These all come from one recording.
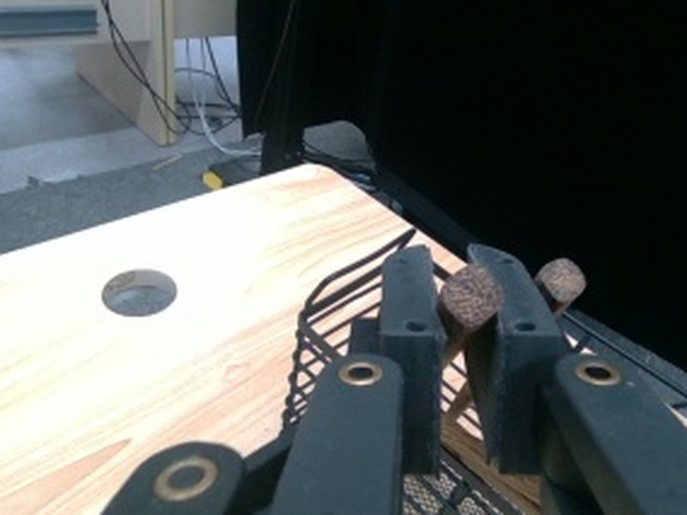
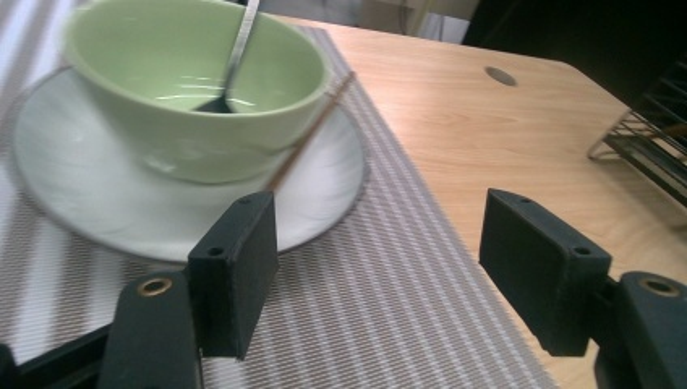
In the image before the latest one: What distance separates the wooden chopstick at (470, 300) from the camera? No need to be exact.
83 millimeters
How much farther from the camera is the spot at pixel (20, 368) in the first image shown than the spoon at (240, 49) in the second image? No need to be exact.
123 millimeters
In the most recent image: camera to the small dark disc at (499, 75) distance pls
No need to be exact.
492 millimeters
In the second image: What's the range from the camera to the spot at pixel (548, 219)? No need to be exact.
82 millimeters
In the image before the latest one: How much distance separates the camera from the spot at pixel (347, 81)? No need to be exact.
1604 millimeters
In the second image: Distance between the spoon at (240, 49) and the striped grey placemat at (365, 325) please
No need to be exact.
173 millimeters
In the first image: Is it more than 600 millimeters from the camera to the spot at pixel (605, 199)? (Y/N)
Y
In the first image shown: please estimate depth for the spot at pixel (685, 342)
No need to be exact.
1079 millimeters
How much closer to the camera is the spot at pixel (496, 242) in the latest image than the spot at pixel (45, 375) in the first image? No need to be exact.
237 millimeters
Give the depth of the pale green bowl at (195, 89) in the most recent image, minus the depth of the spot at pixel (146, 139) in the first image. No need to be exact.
-1510 millimeters
